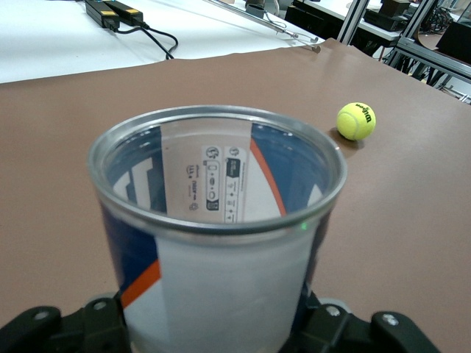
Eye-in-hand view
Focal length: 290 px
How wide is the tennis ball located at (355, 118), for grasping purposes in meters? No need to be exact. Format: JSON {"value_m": 0.06}
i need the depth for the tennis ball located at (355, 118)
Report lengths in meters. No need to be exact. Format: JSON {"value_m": 0.49}
